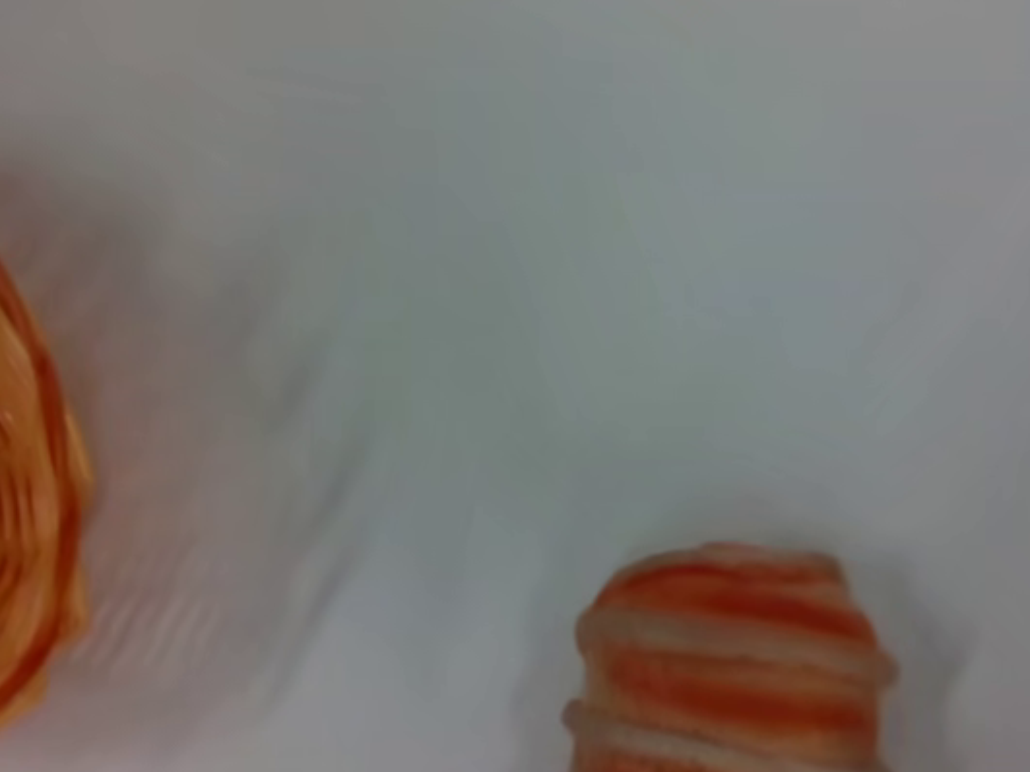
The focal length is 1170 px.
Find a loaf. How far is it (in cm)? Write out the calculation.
Location: (730, 699)
Opposite edges: (577, 699), (883, 699)
Apparent size = 883 - 577 = 306 px
True size ~ 5.7 cm
Distance from the camera = focal length * true size / apparent size = 1170 * 5.7 / 306 = 21.8 cm
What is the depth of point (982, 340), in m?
0.26
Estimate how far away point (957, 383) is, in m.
0.26
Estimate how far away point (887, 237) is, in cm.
27.0
